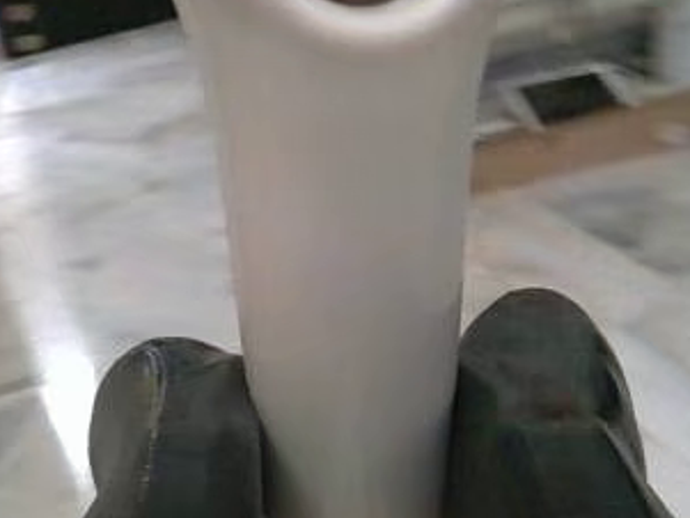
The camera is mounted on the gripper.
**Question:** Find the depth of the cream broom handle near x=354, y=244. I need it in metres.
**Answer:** The camera sees the cream broom handle near x=354, y=244 at a depth of 0.076 m.

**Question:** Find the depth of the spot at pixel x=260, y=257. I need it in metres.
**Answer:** The camera sees the spot at pixel x=260, y=257 at a depth of 0.080 m.

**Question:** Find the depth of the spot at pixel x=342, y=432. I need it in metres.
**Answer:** The camera sees the spot at pixel x=342, y=432 at a depth of 0.084 m.

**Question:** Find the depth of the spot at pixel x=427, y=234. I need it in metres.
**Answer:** The camera sees the spot at pixel x=427, y=234 at a depth of 0.079 m.

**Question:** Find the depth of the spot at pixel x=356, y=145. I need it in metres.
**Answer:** The camera sees the spot at pixel x=356, y=145 at a depth of 0.071 m.

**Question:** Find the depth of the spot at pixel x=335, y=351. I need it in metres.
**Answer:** The camera sees the spot at pixel x=335, y=351 at a depth of 0.081 m.

